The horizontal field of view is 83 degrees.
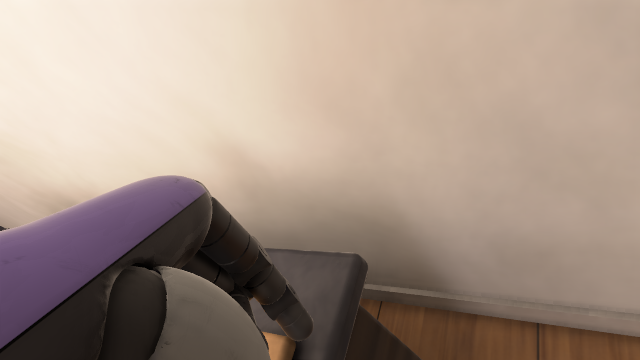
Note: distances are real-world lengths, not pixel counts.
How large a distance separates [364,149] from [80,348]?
510 mm

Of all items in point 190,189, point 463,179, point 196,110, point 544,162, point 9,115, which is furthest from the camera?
point 9,115

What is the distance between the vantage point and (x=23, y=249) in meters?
0.094

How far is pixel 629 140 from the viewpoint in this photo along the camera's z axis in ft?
1.348

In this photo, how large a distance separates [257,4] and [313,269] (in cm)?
31.0

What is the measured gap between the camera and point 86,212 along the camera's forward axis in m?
0.123

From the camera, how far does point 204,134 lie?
0.693 metres

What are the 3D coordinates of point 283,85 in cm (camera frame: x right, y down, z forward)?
(-5.3, -13.6, 51.7)

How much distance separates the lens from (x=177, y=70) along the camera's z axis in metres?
0.565

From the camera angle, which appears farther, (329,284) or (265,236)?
(265,236)

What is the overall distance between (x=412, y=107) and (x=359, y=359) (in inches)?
12.43

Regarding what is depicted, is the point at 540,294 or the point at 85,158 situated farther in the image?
the point at 85,158

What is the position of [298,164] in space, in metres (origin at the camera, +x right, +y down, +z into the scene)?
(-0.040, -0.029, 0.672)

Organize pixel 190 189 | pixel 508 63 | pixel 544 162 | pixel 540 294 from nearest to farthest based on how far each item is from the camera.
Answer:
1. pixel 190 189
2. pixel 508 63
3. pixel 544 162
4. pixel 540 294

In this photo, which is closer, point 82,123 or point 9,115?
point 82,123

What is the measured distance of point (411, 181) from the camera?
1.981ft

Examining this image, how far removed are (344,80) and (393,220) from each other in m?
0.352

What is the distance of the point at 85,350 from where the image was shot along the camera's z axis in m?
0.093

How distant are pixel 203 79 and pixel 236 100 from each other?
58 mm

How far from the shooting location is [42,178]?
1277 millimetres

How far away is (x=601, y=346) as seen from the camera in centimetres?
78.6

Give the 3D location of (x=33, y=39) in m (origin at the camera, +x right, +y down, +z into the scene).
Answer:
(-0.495, -0.243, 0.621)

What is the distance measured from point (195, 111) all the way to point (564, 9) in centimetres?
54.5
